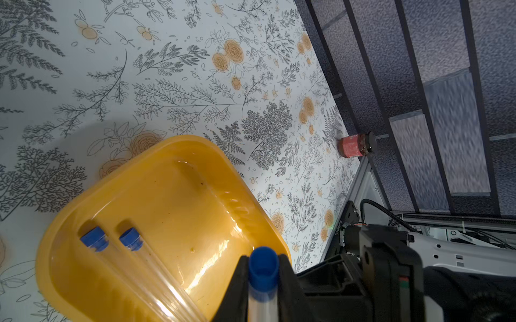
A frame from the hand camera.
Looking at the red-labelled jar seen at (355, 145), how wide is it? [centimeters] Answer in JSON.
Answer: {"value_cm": 5.1}
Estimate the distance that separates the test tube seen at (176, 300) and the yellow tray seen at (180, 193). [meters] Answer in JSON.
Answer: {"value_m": 0.114}
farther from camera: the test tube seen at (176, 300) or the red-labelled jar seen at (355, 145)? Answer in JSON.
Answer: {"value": "red-labelled jar"}
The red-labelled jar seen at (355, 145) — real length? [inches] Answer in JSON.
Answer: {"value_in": 3.8}
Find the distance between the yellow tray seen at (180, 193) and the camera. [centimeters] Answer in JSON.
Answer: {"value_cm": 22.6}
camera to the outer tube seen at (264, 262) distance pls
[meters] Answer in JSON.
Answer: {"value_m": 0.084}
